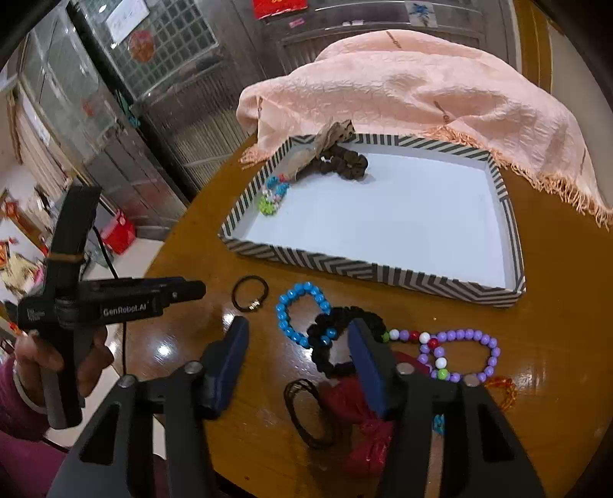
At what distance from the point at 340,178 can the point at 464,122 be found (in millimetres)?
274

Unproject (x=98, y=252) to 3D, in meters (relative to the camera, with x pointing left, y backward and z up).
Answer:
(2.263, -1.966, 0.104)

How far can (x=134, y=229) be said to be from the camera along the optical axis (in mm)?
2178

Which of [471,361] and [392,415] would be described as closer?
[392,415]

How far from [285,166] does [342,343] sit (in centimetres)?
25.8

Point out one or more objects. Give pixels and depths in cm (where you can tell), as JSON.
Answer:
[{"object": "pink fringed scarf", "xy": [422, 87], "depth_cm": 29.3}, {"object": "purple bead bracelet", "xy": [459, 335]}, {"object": "black scrunchie", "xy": [333, 312], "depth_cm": 20.0}, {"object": "black hair tie", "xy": [234, 293]}, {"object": "black-and-white striped tray", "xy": [377, 272], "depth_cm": 19.5}, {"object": "brown scrunchie", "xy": [347, 162], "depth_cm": 28.6}]

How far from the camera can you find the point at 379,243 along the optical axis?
23.9 centimetres

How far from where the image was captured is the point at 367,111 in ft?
1.179

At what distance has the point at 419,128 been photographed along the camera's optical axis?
33.6 cm

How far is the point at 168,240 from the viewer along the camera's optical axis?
0.374 m

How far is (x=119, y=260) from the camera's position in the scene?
203.0cm

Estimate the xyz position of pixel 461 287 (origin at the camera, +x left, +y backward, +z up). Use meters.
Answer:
(-0.136, -0.158, -0.021)

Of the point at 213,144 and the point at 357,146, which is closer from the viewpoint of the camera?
the point at 357,146

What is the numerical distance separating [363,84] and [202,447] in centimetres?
46.4

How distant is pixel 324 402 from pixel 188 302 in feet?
0.690

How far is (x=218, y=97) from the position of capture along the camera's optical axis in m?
0.734

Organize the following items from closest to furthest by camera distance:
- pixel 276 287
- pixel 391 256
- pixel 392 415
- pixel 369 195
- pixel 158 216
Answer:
pixel 392 415
pixel 391 256
pixel 276 287
pixel 369 195
pixel 158 216

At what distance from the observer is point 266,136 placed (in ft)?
1.304
